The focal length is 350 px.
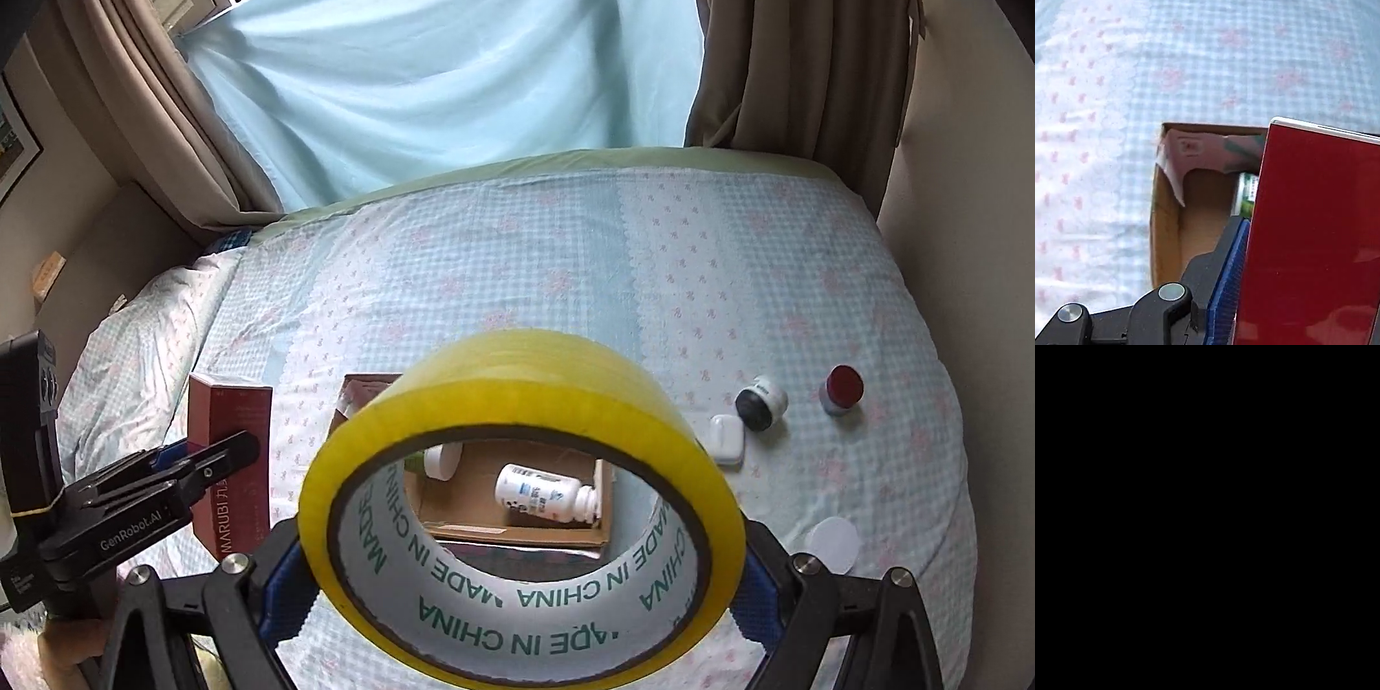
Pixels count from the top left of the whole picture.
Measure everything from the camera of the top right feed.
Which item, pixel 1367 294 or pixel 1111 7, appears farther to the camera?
pixel 1111 7

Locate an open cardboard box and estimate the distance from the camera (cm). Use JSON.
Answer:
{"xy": [1165, 234], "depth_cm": 35.4}

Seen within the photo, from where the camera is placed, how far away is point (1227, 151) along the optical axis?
39.2 centimetres

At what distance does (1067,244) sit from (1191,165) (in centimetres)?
18.9

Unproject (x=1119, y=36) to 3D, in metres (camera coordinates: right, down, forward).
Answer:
(-0.152, -0.208, 0.529)

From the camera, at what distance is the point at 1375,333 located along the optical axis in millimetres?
360

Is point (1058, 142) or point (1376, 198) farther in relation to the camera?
point (1058, 142)

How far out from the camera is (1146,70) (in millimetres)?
503

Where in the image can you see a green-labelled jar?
(1247,194)

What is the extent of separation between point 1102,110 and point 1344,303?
45.2 cm

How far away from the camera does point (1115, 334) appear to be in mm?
78

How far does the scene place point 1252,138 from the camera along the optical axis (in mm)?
368

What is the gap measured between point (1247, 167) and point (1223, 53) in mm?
191

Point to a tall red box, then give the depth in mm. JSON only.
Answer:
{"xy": [1320, 274], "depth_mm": 87}

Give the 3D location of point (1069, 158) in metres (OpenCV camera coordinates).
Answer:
(-0.190, -0.014, 0.456)

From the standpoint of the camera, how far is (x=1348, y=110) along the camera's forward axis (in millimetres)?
468

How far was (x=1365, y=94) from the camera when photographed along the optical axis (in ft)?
1.567

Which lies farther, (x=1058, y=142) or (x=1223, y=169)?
(x=1058, y=142)

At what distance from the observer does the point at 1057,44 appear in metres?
0.529

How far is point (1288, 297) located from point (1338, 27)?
0.553 metres
